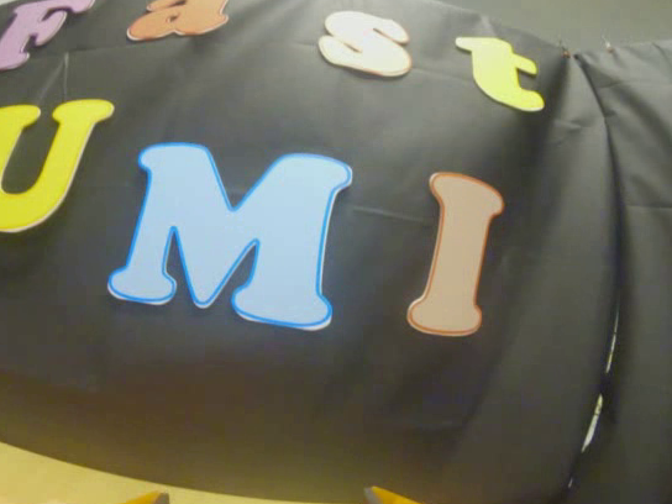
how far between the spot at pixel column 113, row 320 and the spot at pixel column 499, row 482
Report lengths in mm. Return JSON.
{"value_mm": 769}
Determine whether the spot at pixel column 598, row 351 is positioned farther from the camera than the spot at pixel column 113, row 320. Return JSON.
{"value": true}
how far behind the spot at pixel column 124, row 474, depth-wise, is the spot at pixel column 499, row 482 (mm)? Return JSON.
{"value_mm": 105}
